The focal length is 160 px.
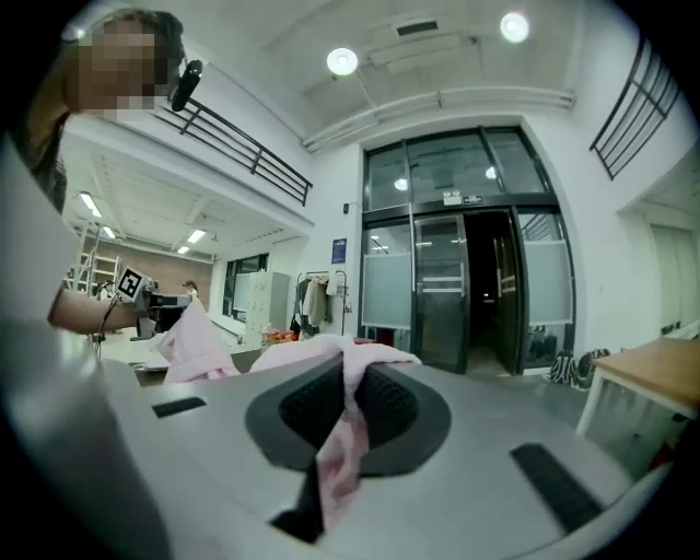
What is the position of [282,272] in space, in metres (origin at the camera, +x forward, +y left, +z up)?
(3.569, 1.583, 0.012)

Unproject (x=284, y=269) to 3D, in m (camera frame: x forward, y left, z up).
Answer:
(3.544, 1.519, 0.086)

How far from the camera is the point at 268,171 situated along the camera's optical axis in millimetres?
2516

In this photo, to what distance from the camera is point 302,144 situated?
335.5cm

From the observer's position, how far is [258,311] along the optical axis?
310.9 cm

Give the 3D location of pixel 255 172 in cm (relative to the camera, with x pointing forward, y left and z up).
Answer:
(230.6, 165.3, 172.3)

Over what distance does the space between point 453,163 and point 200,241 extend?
22.867ft

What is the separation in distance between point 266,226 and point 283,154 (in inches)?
65.02

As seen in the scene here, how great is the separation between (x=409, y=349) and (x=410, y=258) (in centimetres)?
144.5

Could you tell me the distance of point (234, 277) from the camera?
5406 millimetres

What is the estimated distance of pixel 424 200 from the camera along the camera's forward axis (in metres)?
2.66

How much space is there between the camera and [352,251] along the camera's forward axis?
108.78 inches

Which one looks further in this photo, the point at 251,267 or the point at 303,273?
the point at 251,267

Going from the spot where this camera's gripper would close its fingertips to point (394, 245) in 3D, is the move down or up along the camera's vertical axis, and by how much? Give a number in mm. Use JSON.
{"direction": "up", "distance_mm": 539}

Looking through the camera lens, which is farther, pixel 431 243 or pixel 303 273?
pixel 303 273

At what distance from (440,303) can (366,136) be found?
370.6 centimetres

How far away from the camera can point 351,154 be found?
3.16 metres

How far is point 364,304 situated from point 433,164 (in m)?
2.99

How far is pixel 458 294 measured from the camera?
2.14 m

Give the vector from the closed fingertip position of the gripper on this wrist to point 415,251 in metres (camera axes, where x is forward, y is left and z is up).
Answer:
(2.411, -1.004, 0.411)

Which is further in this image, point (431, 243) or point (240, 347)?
point (240, 347)

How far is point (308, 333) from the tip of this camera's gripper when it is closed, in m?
2.83

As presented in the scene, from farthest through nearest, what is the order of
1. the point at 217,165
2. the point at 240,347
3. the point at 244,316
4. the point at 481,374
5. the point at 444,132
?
1. the point at 244,316
2. the point at 240,347
3. the point at 444,132
4. the point at 481,374
5. the point at 217,165

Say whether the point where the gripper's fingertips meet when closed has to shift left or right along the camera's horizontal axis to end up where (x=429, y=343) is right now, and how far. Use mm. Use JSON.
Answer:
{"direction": "right", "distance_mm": 1164}

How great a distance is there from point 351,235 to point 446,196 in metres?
1.72

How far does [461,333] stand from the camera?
2044 mm

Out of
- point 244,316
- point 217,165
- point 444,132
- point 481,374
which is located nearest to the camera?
point 217,165
